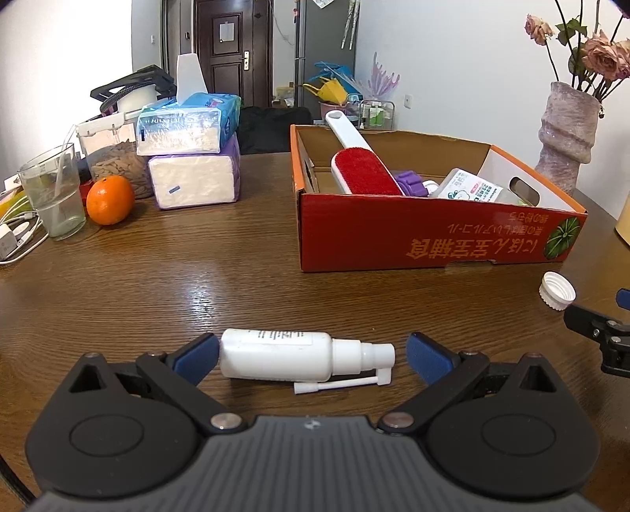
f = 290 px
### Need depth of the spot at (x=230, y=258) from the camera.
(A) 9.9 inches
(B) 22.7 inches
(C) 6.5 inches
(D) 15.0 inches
A

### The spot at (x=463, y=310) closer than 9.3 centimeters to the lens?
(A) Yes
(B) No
B

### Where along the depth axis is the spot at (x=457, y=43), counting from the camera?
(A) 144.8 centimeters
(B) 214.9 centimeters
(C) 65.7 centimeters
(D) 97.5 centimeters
D

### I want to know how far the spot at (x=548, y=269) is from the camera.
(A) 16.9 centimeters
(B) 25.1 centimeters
B

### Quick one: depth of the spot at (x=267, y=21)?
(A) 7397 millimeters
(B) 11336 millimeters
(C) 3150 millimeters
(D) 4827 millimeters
C

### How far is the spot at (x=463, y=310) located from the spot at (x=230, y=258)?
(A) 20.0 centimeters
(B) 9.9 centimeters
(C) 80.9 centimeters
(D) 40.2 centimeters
A

